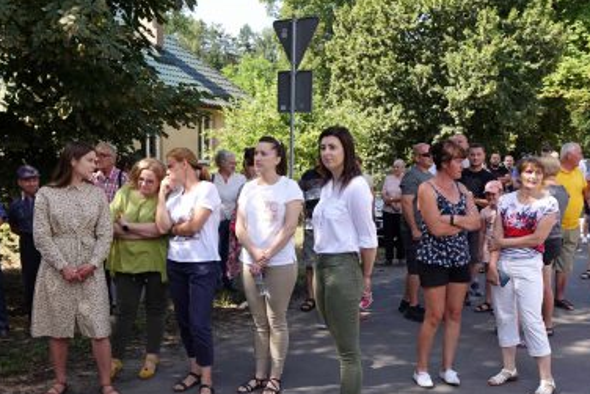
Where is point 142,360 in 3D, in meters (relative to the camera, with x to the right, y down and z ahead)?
(-1.35, 1.45, 7.04)

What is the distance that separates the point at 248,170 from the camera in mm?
9947

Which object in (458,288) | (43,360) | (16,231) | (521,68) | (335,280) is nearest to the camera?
(335,280)

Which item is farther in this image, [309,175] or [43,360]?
[309,175]

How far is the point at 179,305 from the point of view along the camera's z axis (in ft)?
20.4

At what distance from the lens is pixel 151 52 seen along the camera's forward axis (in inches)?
353

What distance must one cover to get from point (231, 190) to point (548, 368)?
503 centimetres

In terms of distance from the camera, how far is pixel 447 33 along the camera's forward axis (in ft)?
92.0

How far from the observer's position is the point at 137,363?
6.92 meters

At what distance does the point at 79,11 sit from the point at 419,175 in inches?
153

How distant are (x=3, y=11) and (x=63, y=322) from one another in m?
2.96

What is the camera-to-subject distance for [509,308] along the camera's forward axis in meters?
6.23

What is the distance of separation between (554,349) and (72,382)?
431 centimetres

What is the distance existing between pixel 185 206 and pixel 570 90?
32.2 m

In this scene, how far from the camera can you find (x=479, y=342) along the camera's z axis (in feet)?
25.0

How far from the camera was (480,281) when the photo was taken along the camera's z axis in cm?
1028

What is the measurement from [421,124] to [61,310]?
23.7 metres

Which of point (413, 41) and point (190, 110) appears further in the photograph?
point (413, 41)

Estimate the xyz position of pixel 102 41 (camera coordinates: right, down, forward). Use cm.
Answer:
(-168, -136, 718)

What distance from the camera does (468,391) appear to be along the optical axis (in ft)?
19.5

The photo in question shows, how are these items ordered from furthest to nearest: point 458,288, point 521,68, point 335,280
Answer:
point 521,68 > point 458,288 > point 335,280

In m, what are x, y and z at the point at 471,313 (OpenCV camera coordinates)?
(2.06, 1.36, 9.15)

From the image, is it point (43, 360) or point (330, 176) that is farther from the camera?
point (43, 360)
